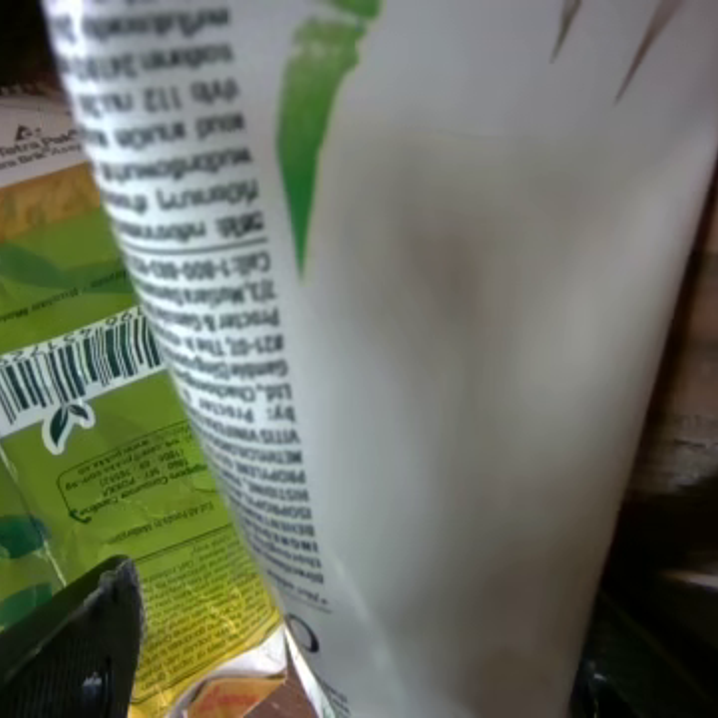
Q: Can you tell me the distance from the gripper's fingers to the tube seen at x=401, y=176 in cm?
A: Roughly 6.7cm
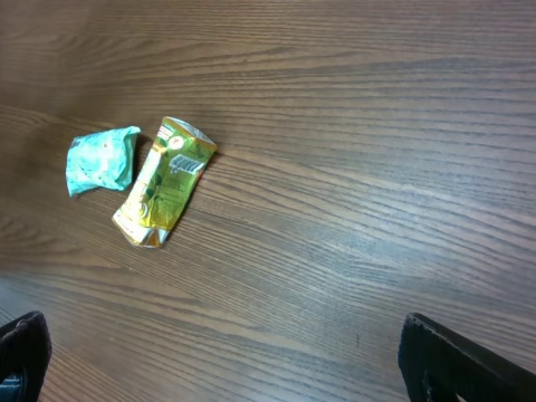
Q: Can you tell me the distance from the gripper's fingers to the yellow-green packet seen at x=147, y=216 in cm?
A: Roughly 28.5cm
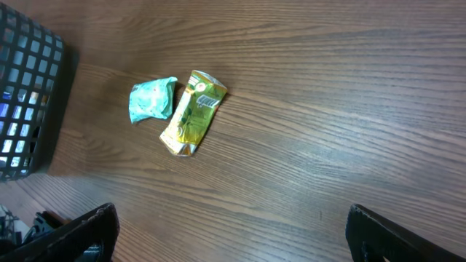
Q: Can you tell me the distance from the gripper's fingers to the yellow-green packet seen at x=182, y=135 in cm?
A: Roughly 28.3cm
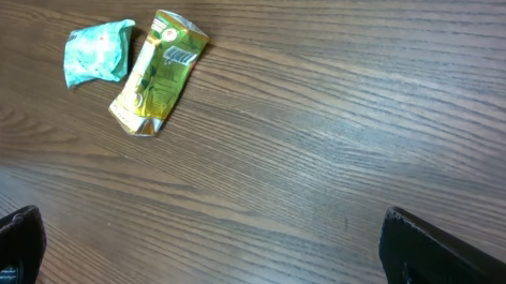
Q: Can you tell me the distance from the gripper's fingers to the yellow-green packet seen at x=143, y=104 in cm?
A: Roughly 28.3cm
